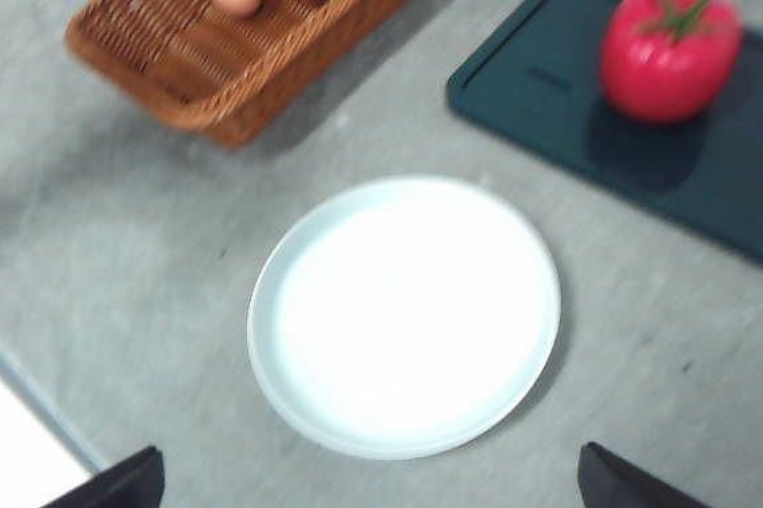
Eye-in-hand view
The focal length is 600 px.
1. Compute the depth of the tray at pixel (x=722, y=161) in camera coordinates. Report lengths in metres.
Somewhere near 0.373 metres.
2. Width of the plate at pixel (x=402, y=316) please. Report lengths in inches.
7.4 inches, roughly.
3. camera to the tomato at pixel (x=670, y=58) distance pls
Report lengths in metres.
Roughly 0.343 metres.
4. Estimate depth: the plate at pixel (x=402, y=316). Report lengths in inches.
Somewhere near 14.6 inches.
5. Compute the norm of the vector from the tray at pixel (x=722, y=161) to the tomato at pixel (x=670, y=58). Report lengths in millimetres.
Roughly 75 millimetres in a straight line.
